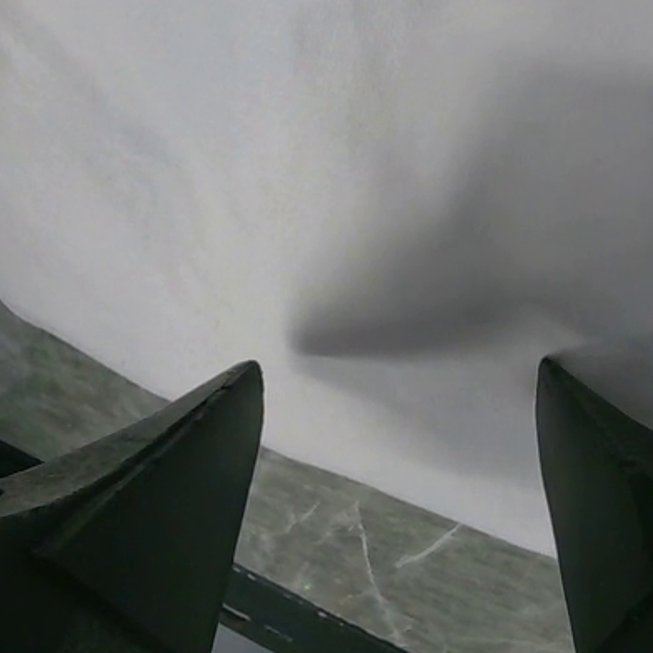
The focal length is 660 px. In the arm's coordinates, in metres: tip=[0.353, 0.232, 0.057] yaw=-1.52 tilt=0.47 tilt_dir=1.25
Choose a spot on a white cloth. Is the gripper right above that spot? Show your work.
White cloth: at (385, 149)
Spot straight below the gripper: (426, 332)
Offset right in the picture ≈ -0.012 m
Offset up in the picture ≈ 0.045 m
Picture right, in the arm's axes = (cos(yaw), sin(yaw)) = (cos(-1.52), sin(-1.52)) = (0.051, -0.999)
Picture up, in the arm's axes = (-sin(yaw), cos(yaw)) = (0.999, 0.051)
Move = offset right × picture right + offset up × picture up = -0.012 × (0.051, -0.999) + 0.045 × (0.999, 0.051) = (0.044, 0.014) m
Goal = tip + move = (0.353, 0.232) + (0.044, 0.014) = (0.397, 0.246) m
Distance to move = √(0.044² + 0.014²) = 0.046 m
Lined up (within 0.02 m)? 0.046 ≥ 0.02, so no
